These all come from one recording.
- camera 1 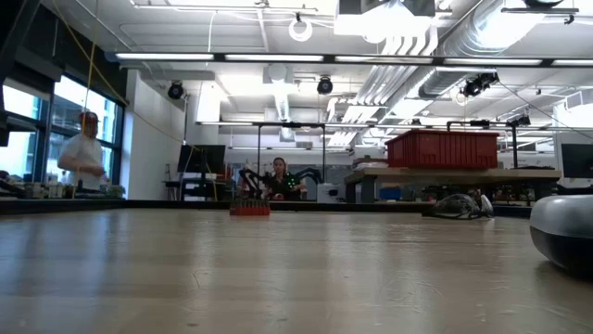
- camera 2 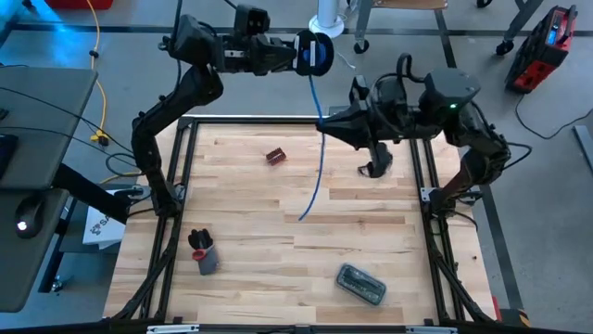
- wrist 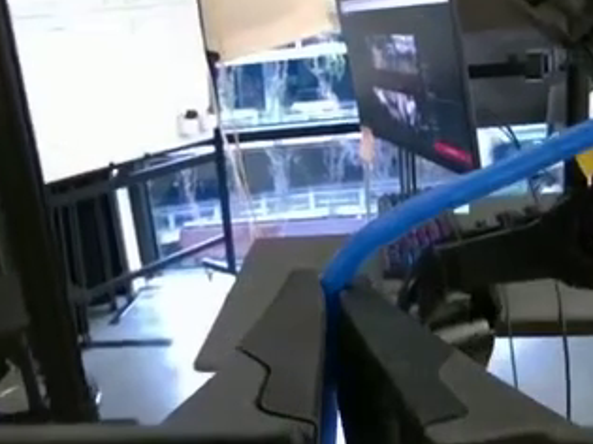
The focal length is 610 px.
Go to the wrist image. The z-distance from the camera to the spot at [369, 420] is 0.08 m.
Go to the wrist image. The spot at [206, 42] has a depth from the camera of 3.18 m.
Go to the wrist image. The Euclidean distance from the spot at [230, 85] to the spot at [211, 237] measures 0.88 m.
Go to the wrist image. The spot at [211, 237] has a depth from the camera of 3.52 m.
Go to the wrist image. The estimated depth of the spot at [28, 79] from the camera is 2.54 m.
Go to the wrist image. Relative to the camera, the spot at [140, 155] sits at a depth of 3.01 m.
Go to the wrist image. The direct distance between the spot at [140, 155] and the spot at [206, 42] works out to 0.71 m.
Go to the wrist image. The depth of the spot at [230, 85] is 3.39 m.
